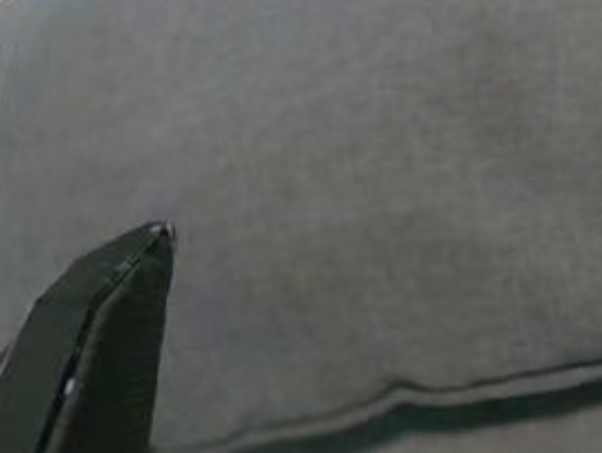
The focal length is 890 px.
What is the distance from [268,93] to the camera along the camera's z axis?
300 millimetres

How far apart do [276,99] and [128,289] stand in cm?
20.5

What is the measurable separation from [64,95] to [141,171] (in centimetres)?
6.6

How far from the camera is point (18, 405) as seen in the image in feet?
0.27

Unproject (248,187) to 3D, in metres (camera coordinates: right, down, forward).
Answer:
(-0.017, -0.013, 0.294)

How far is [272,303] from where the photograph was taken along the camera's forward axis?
28.3 cm

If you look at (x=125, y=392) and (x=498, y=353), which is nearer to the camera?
(x=125, y=392)

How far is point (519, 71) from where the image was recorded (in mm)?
253

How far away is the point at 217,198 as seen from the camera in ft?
0.98

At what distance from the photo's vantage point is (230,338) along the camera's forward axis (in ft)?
0.96

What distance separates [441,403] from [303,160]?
86 mm

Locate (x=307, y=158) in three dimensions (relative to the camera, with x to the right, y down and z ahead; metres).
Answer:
(0.002, -0.022, 0.284)

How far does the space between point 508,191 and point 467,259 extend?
2.2 cm

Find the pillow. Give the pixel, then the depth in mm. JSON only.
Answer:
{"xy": [412, 128], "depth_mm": 265}

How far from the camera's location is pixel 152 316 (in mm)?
107

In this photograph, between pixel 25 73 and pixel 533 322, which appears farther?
pixel 25 73

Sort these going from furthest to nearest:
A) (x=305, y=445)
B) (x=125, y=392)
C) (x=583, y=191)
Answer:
(x=305, y=445) > (x=583, y=191) > (x=125, y=392)

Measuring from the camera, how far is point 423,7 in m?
0.28
